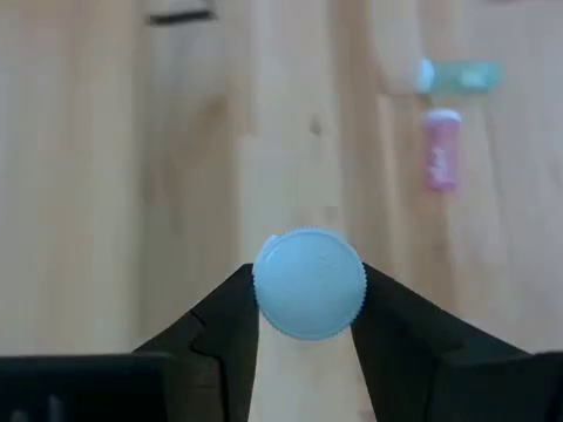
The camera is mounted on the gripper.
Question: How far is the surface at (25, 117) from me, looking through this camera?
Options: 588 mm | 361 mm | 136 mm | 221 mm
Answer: 361 mm

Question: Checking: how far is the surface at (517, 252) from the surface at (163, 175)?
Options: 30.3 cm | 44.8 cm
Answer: 30.3 cm

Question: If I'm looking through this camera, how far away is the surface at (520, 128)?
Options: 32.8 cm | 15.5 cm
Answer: 32.8 cm

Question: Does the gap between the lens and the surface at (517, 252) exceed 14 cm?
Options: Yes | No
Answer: Yes

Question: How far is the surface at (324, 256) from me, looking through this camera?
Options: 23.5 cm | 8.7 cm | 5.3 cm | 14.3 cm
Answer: 8.7 cm

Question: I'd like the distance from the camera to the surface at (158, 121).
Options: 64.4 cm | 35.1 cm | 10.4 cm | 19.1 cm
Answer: 35.1 cm

